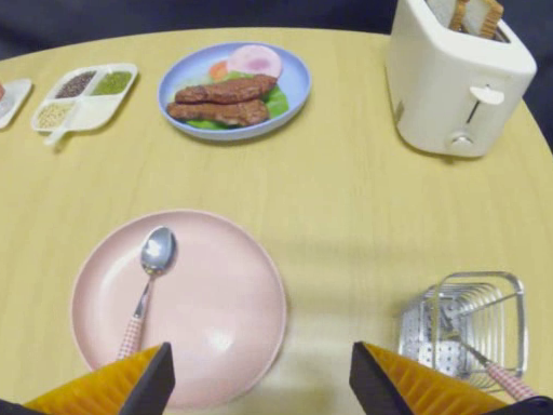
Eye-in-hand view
**Where along the depth axis is the pink plate seen at (219, 326), counting from the camera (millimeters)? Leave out the unit.**
288

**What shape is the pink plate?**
The pink plate is round.

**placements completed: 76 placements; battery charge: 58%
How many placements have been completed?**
76 placements have been completed.

**Can you tell how far the white divided tray seen at (85, 97) is from the camera (millimeters)? Leave out the unit.**
438

**Which of these two is further from the camera: the point seen at (0, 109), the surface at (481, 23)?**
point seen at (0, 109)

**Camera-to-wooden table seen at (349, 208) range (millimeters)? Leave out the unit.**
360

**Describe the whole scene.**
A light wood-coloured table holds a pink plate with a spoon on it, a blue plate of food and a white toaster with bread in it. A white divided dish sits near the back left, and a metal basket with a utensil in it is at the lower right. Two orange and black gripper fingers reach in from the bottom edge.

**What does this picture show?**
It shows a table with plates, a toaster, a wire basket and a divided dish, seen from above a gripper.

